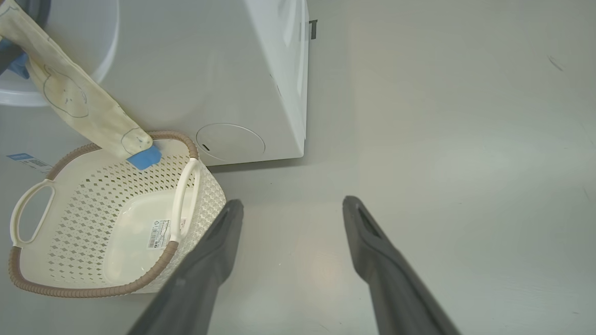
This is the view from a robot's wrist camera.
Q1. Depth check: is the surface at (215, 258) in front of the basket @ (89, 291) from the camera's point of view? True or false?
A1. True

